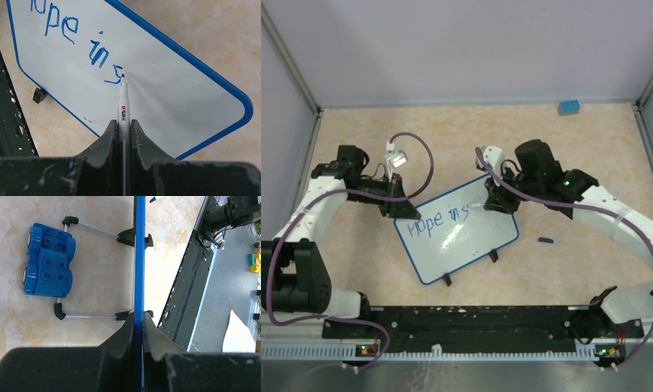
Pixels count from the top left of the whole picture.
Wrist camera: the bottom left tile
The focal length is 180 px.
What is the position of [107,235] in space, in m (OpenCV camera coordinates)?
(-0.041, -0.105, 0.322)

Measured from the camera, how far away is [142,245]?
0.123m

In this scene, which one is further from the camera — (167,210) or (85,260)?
(167,210)

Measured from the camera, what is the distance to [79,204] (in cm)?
29.2

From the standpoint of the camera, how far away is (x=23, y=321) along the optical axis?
23.6cm

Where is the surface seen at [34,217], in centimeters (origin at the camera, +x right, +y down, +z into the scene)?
(-13.4, -10.6, 25.1)

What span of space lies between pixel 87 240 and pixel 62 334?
0.509 feet

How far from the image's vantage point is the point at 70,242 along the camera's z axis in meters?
0.248

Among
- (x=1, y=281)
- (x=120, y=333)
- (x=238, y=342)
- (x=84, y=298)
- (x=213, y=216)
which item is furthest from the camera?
(x=238, y=342)

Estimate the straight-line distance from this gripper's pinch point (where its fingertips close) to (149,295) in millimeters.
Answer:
232

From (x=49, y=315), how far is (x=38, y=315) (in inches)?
0.57

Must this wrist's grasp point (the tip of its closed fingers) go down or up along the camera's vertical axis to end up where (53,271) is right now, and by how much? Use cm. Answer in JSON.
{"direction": "up", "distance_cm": 4.7}

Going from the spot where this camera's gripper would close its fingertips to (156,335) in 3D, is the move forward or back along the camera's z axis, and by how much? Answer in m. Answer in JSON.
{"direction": "back", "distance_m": 0.054}

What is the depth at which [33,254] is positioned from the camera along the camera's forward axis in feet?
0.746

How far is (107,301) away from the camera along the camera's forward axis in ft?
1.030

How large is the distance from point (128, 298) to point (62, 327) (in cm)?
12.9

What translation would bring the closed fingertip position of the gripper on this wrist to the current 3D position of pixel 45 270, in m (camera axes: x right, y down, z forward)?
(-0.111, -0.048, 0.069)

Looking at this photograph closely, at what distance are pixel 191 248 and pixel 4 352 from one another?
463mm

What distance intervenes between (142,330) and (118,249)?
0.256 meters

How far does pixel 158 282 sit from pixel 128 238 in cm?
12.2

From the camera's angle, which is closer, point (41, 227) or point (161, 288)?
point (41, 227)

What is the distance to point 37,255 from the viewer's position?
8.99 inches

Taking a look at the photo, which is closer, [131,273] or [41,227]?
[41,227]

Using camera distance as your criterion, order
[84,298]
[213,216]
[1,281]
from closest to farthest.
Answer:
[1,281], [84,298], [213,216]

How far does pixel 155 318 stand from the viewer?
0.385 meters

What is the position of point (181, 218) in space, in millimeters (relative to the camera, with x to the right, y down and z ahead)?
(137, -203, 466)

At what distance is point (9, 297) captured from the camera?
22.8cm
